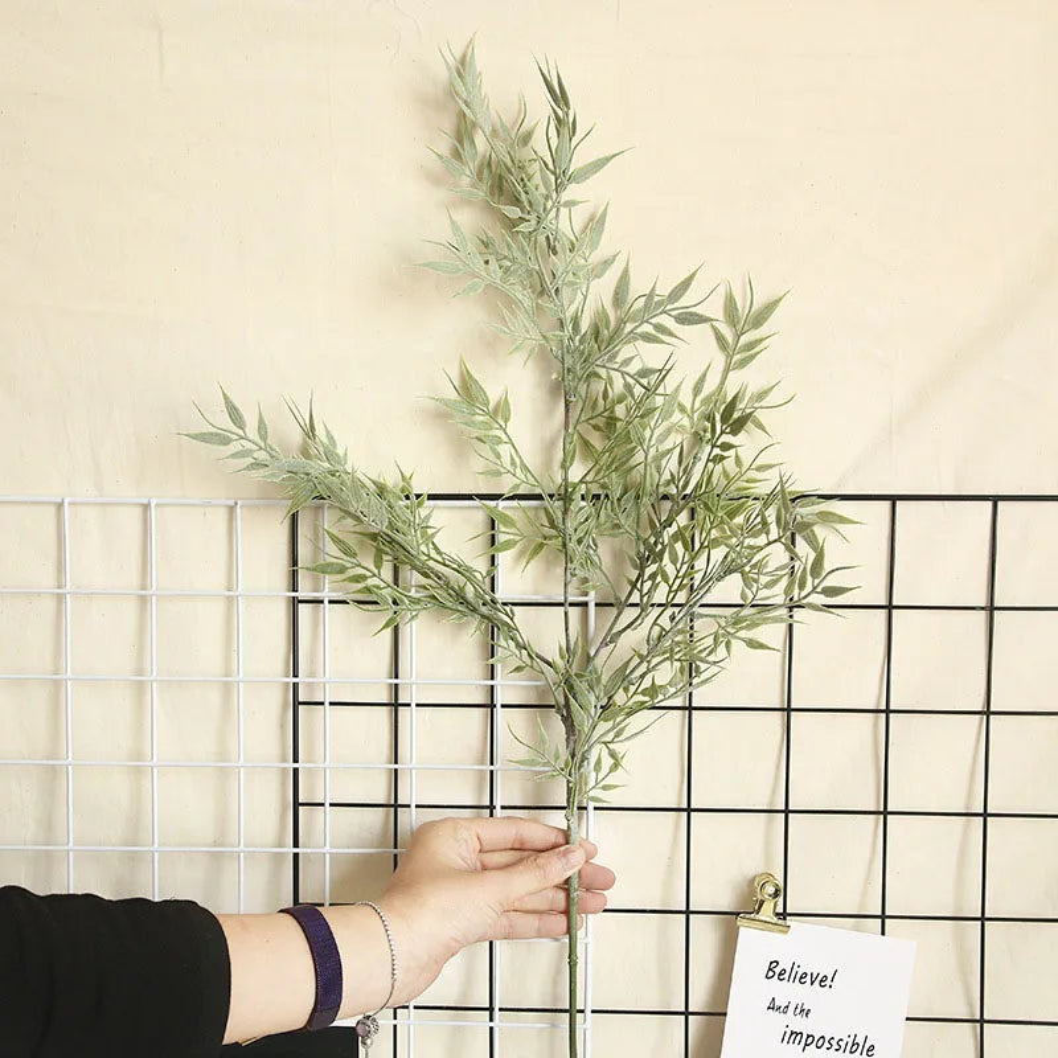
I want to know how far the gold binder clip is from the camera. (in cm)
72.8 centimeters

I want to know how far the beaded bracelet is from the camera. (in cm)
71.4 centimeters

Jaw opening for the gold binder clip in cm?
2.6 centimeters

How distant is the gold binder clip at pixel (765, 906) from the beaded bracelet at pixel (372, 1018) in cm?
19.7 centimeters

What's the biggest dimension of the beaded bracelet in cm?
6.8 centimeters

